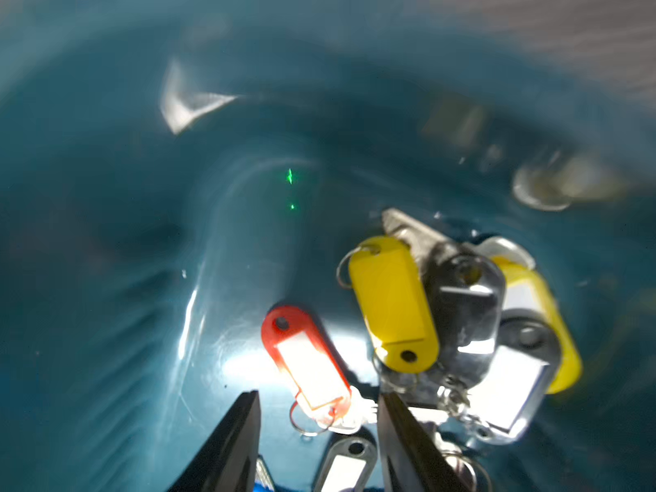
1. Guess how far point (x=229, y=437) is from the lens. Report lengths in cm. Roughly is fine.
6 centimetres
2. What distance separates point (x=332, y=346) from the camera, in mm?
110 millimetres
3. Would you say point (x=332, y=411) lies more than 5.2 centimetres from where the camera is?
Yes
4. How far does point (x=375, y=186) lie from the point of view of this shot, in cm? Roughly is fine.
10 centimetres
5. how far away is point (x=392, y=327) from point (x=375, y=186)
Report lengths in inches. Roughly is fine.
2 inches
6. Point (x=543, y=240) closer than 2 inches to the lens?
No
